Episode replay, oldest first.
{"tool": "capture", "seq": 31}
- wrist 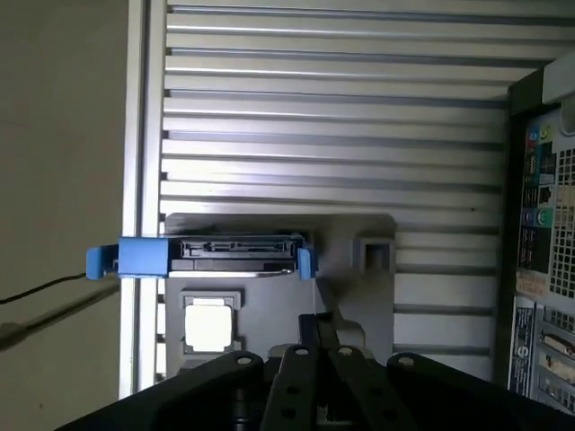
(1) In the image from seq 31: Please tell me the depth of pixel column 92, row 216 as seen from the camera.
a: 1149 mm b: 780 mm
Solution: a
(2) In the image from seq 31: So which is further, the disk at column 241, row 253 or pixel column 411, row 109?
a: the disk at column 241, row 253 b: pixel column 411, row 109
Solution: b
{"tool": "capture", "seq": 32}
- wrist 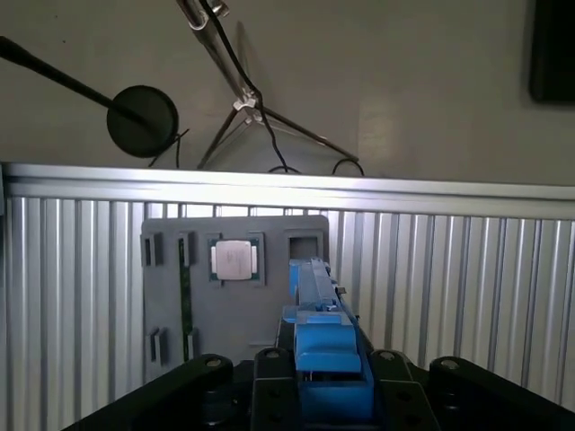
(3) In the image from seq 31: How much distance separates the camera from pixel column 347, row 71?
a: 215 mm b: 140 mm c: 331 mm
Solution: c
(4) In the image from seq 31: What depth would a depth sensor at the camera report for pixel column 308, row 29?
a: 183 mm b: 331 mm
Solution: b
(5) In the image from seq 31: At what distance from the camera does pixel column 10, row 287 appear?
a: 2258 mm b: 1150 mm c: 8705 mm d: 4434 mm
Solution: b
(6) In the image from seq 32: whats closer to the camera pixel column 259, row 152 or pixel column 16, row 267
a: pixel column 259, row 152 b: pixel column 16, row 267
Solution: b
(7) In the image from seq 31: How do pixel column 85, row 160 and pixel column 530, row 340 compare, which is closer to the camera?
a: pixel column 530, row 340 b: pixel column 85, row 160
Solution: a
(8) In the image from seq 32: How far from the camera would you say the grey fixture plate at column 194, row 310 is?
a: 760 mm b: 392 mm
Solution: b
